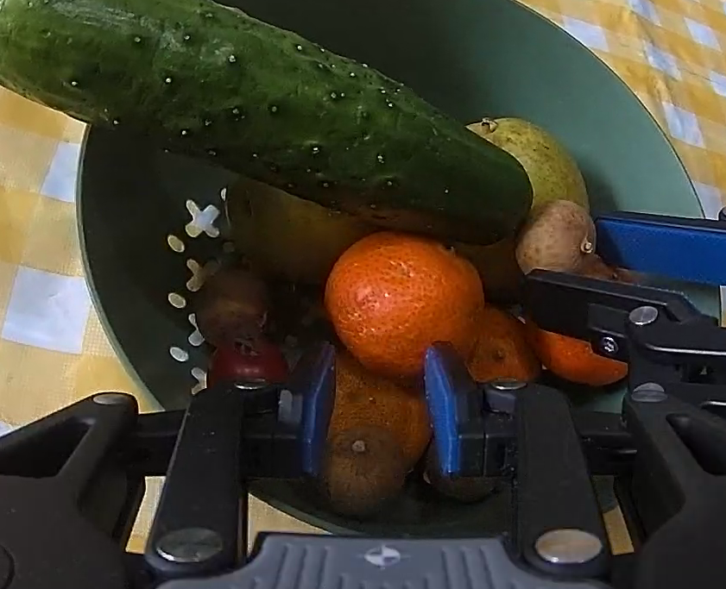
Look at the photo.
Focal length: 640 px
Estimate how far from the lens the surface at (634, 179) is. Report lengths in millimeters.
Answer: 224
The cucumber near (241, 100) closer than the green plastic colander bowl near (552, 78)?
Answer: Yes.
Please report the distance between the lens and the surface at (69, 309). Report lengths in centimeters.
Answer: 20.9
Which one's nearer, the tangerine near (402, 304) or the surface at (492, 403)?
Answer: surface at (492, 403)
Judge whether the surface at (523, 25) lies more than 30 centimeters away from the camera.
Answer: No.
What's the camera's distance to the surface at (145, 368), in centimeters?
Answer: 14.0
